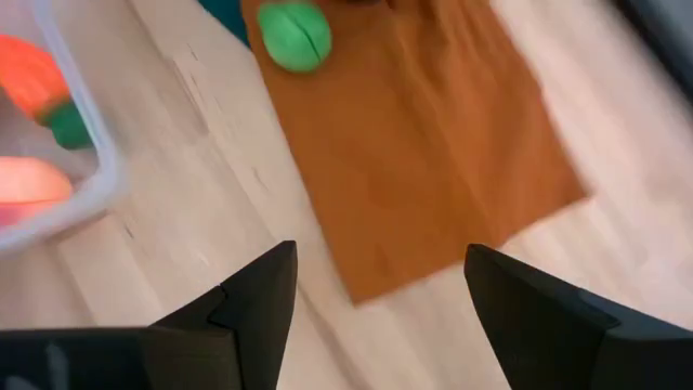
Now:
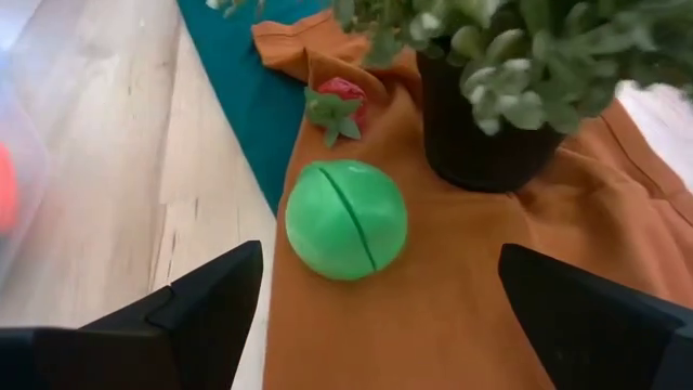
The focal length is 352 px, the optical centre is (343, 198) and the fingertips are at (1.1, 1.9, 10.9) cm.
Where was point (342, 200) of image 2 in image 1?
[300, 28]
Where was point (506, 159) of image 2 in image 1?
out of view
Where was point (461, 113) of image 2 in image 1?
out of view
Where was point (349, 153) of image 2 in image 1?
out of view
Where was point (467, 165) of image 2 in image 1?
out of view
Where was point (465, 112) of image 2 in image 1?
out of view
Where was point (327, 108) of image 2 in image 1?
out of view
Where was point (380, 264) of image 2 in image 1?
[323, 58]
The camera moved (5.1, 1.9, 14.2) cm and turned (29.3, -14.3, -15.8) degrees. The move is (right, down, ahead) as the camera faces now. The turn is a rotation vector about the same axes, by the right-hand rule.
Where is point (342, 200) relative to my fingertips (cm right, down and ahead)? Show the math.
Match in image 1: (300, 28)
Lens distortion: small
Without the rotation = (300, 28) rotated by (-29.3, 14.3, 15.8) degrees = (409, 225)
Parallax in x = 409 - 342 = 67 px
Pixels from centre = 409 - 343 = 66 px
Depth = (focal length · move right - pixels from centre · move ahead) / parallax = (352 · 5.1 - 66 · 14.2) / 67 = (1795.2 - 937.2) / 67 = 858 / 67 = 12.8 cm
Right of the camera = (x - centre x) · depth / focal length = (342 - 343) · 12.8 / 352 = 0.0 cm
Down from the camera = (y - centre y) · depth / focal length = (200 - 198) · 12.8 / 352 = 0.1 cm
From the fingertips = (right, down, depth) - fingertips = (0.0, 0.1, 12.8) - (1.1, 1.9, 10.9) = (-1.1, -1.8, 1.9) cm
Would closing now pinch that exact spot? no
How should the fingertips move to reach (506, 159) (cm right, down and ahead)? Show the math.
Match in image 1: out of view, so can't triangulate
Depth by eye ≈ 16.2 cm
Right of the camera = (x - centre x) · depth / focal length = (506 - 343) · 16.2 / 352 = 7.5 cm
Down from the camera = (y - centre y) · depth / focal length = (159 - 198) · 16.2 / 352 = -1.8 cm
From the fingertips = (right, down, depth) - fingertips = (7.5, -1.8, 16.2) - (1.1, 1.9, 10.9) = (6.4, -3.7, 5.3) cm
Would closing now pinch that exact spot? no
